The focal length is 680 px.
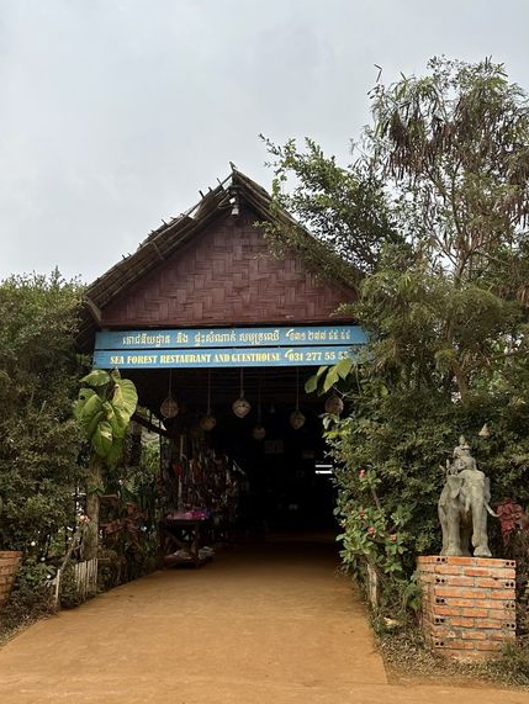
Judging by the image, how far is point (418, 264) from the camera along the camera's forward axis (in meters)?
5.51

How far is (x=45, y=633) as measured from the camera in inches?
218

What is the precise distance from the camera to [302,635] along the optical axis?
5.40 metres

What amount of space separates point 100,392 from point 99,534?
60.5 inches

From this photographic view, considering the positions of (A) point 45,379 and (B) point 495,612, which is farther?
(A) point 45,379

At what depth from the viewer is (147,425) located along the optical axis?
919 cm

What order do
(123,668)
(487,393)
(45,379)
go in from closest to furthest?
1. (123,668)
2. (487,393)
3. (45,379)

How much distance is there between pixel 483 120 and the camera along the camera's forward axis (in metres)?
6.08

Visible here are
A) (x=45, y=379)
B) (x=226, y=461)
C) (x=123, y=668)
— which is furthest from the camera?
(x=226, y=461)

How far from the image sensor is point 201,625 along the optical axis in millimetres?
5706

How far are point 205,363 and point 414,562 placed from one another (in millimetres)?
3049

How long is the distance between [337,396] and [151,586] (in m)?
3.06

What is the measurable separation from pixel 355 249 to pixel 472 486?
9.80ft

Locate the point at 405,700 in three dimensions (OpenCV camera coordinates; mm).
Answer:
(825, 2048, 3898)

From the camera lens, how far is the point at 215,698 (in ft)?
12.6

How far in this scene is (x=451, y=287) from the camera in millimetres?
5392

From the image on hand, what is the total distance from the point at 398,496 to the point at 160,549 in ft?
14.8

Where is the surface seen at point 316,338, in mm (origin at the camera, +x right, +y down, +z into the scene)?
(545, -139, 7215)

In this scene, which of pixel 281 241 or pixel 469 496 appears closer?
pixel 469 496

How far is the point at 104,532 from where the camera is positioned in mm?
7330

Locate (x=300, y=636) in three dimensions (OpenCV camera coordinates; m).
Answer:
(0.29, 2.29, 5.36)

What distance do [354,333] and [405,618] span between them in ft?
9.69

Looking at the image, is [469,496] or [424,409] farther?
[424,409]
